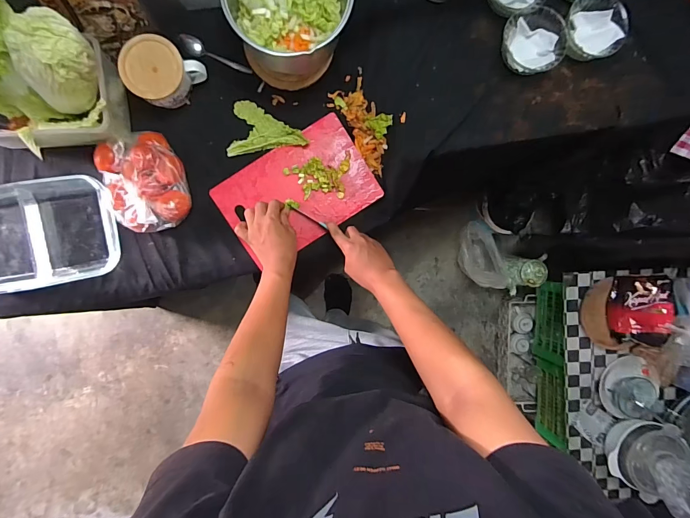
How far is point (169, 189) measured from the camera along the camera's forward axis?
61.9 centimetres

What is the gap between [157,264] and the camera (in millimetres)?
663

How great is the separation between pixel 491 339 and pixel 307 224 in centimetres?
114.0

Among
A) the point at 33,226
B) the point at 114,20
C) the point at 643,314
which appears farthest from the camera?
the point at 643,314

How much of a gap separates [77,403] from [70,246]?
1036mm

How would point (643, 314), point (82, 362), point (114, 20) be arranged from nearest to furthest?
point (114, 20), point (643, 314), point (82, 362)

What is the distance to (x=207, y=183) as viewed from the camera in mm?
667

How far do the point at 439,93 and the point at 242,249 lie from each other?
47.1 cm

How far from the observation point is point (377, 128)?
2.208ft

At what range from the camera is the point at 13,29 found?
45.7 cm

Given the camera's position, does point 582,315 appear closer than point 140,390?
Yes

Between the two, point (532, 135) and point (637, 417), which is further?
point (637, 417)

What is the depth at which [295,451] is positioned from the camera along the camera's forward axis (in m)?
0.33

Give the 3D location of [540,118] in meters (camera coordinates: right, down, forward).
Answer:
(0.366, -0.263, 0.665)

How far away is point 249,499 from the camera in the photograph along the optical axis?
263mm

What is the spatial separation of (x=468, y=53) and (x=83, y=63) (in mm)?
627

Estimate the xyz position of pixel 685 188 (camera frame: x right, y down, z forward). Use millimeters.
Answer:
(717, -148, 750)

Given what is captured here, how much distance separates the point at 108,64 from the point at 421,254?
1171 millimetres

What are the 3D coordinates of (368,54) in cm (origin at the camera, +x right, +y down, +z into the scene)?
(4.6, -39.3, 68.4)

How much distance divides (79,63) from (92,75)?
0.03 metres

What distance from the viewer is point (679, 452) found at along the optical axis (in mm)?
993

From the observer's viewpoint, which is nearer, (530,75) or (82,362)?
(530,75)

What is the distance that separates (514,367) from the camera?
1.42 m
